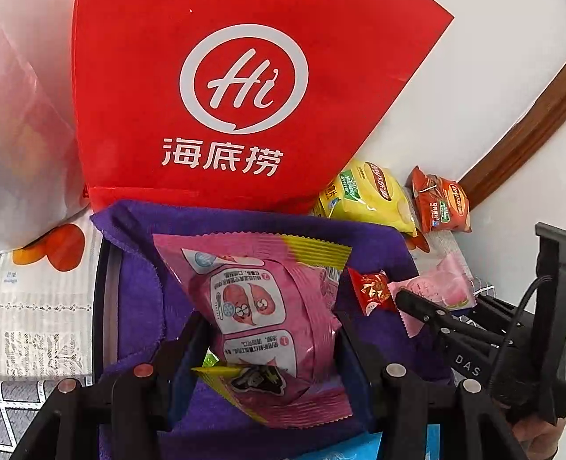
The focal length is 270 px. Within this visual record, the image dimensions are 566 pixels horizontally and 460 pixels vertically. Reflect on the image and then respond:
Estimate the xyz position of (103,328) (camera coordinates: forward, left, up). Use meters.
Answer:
(0.157, 0.130, -0.070)

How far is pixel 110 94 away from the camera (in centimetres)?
13.0

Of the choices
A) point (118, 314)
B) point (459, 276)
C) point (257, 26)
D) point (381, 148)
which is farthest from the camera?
point (381, 148)

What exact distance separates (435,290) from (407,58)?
188mm

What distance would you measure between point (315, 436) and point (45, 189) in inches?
11.44

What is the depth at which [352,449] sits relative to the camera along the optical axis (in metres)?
0.14

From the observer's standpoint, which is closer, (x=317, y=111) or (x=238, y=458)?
(x=238, y=458)

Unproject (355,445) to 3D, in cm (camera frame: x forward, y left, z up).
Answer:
(14.3, -5.4, -15.1)

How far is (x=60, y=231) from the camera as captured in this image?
197 mm

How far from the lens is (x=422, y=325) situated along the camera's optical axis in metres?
0.20

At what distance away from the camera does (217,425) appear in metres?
0.16

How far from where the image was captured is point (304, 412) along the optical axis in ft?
0.32

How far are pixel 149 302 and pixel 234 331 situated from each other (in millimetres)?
140

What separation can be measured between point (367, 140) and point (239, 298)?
0.36 m

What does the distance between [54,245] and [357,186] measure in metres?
0.34

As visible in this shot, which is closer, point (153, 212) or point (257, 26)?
point (257, 26)

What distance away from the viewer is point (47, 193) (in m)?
0.16

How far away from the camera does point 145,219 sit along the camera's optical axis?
21.3 centimetres

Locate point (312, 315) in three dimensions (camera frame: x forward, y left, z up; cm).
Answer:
(9.2, -1.1, -3.0)

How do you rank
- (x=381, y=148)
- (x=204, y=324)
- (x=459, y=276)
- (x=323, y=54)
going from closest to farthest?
(x=204, y=324), (x=323, y=54), (x=459, y=276), (x=381, y=148)

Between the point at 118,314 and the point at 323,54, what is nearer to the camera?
the point at 323,54

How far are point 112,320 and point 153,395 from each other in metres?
0.14

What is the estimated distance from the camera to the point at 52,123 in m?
0.15
